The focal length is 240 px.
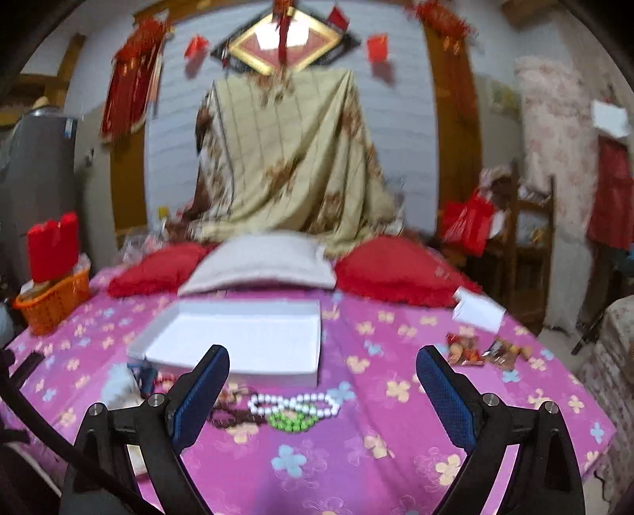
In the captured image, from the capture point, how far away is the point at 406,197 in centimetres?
125.2

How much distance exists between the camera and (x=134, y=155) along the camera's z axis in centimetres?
104.6

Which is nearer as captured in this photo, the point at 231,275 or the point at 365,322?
the point at 365,322

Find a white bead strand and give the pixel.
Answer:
(293, 402)

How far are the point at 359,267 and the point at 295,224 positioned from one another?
0.535 m

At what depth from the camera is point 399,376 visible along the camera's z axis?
1.075ft

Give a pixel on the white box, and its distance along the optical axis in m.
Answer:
(246, 341), 0.419 m

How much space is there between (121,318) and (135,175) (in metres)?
1.175

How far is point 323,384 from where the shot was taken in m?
0.324

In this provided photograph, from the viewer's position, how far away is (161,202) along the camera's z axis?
1202 millimetres

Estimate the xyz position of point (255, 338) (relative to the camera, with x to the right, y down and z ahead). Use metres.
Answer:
(-0.116, 0.105, 0.427)

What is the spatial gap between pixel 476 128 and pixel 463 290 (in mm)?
1211

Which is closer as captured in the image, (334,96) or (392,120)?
(334,96)

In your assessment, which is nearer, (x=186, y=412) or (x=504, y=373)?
(x=186, y=412)

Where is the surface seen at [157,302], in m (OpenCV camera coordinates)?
(-0.446, 0.058, 0.566)

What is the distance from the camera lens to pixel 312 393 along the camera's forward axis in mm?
307

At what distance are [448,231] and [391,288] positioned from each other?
89.5 cm

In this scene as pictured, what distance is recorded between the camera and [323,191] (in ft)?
3.511

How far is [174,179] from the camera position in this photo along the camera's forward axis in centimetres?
116.6
